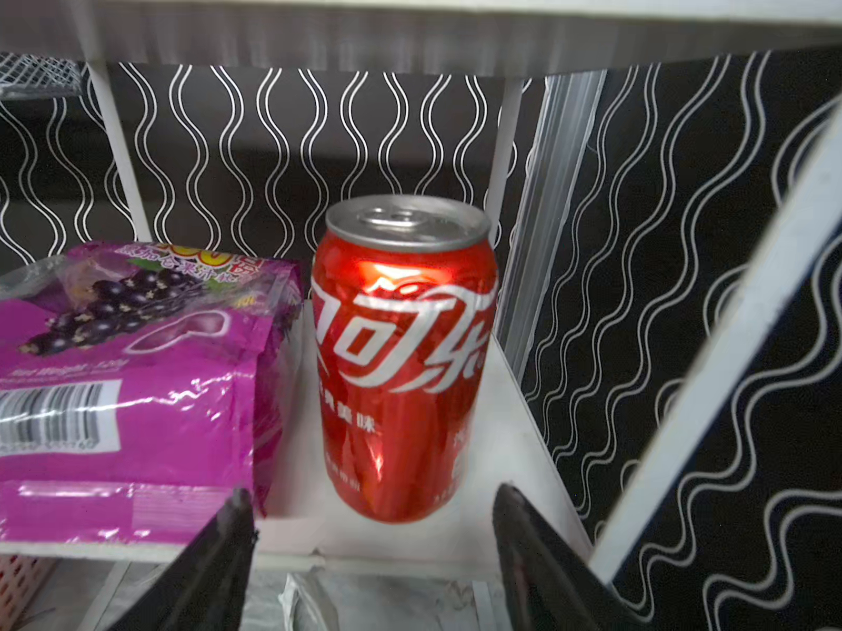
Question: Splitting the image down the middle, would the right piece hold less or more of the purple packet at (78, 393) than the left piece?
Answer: less

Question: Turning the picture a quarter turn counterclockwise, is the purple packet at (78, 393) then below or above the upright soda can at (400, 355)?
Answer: below

